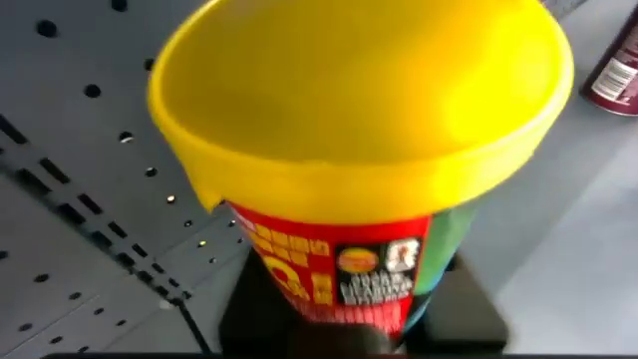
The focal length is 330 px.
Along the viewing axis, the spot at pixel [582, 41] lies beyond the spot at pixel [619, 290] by 199 millimetres.
